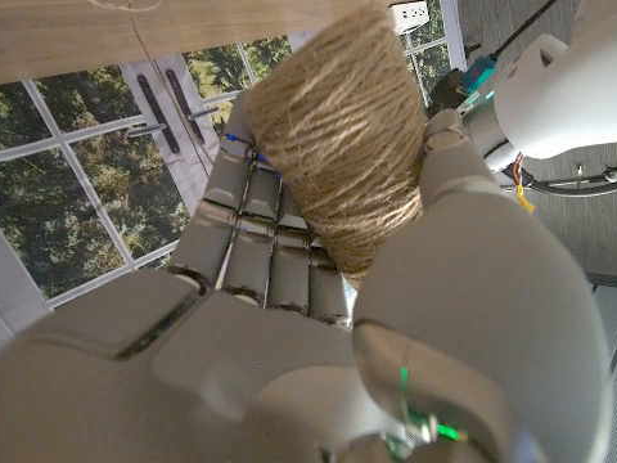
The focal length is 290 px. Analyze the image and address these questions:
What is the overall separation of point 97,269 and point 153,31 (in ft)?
1.143

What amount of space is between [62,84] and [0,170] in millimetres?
142

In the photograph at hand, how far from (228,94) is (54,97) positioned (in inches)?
10.17

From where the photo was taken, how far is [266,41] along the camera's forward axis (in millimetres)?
620

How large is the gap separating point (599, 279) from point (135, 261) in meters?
2.394

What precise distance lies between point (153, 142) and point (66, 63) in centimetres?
13.5

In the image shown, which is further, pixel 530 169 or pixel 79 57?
pixel 530 169

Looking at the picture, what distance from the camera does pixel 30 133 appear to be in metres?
0.450

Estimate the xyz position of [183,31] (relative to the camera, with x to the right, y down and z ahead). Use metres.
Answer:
(-0.194, -0.288, 0.473)

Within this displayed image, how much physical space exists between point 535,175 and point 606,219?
16.70 inches

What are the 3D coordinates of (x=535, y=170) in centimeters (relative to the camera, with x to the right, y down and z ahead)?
(143.7, -35.5, 171.5)

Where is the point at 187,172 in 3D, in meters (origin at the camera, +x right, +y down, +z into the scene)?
(-0.219, -0.097, 0.543)

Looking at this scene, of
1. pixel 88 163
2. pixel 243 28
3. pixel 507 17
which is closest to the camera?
pixel 88 163

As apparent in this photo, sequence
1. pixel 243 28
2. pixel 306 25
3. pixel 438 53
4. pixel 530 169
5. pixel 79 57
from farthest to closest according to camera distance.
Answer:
pixel 530 169
pixel 438 53
pixel 306 25
pixel 243 28
pixel 79 57

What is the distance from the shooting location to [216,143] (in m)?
0.567

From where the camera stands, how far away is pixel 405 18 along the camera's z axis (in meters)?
0.722

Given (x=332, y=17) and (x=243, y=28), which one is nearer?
(x=243, y=28)

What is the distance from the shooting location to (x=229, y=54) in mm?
582

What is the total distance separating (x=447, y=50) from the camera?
0.885 m

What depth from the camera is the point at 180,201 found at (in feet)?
1.770

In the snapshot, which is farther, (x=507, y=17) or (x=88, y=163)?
(x=507, y=17)

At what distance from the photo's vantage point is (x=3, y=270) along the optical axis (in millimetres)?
441

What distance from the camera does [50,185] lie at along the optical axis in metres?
0.461
